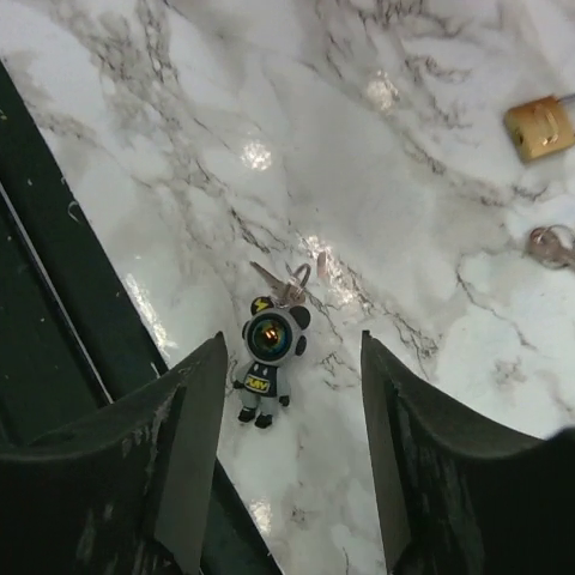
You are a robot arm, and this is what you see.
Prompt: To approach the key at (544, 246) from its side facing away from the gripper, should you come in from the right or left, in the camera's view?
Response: right

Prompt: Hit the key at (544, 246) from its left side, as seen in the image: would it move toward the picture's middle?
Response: no

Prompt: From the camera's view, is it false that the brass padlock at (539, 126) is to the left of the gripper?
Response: yes

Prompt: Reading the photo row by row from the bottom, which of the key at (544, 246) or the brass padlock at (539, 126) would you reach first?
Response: the key

